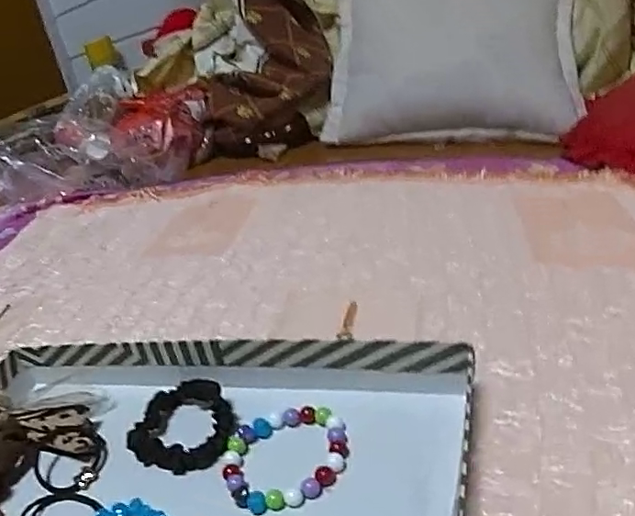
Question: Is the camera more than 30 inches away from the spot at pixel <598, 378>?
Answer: Nope

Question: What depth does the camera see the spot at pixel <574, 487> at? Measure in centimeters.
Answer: 23.2 centimeters.

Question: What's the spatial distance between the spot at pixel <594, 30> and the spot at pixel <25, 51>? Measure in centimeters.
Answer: About 125.9 centimeters.

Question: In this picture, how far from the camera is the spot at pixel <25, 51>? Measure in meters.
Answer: Looks like 1.240 meters.

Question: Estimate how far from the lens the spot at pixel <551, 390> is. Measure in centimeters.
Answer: Roughly 29.3 centimeters.

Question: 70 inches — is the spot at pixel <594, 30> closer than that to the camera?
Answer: Yep

